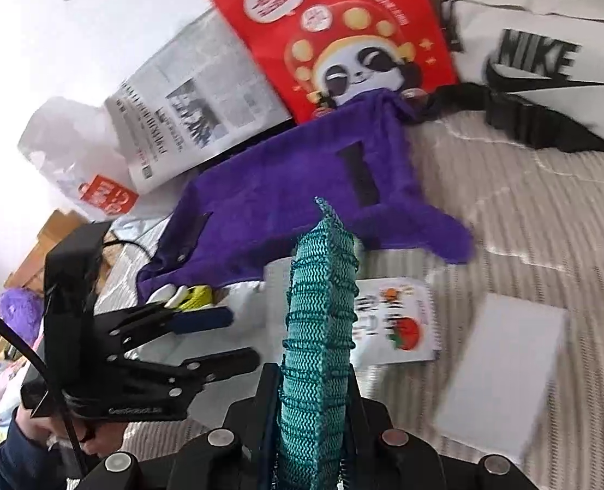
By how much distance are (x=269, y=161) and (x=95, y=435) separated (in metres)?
0.386

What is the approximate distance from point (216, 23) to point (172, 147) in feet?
0.697

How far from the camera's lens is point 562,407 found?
0.124m

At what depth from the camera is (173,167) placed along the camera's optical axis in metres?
0.493

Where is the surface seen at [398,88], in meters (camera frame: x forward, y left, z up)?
(0.366, -0.114, 0.193)

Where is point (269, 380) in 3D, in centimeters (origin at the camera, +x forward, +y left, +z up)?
(9.4, 1.0, -4.0)

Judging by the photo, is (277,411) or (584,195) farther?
(584,195)

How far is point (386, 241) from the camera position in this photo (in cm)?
25.4

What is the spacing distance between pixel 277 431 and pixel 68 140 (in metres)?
0.539

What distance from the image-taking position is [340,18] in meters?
0.319

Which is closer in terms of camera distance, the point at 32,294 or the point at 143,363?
the point at 143,363

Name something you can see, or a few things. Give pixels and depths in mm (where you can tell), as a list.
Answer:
- teal ribbed cloth (314, 352): 72 mm
- dark sleeve (1, 484)

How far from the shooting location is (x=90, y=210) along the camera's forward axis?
552 mm

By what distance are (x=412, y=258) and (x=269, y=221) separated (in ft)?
0.593

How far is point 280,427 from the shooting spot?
7.3 centimetres

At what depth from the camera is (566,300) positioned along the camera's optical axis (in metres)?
0.160

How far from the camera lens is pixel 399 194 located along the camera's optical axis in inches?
9.39
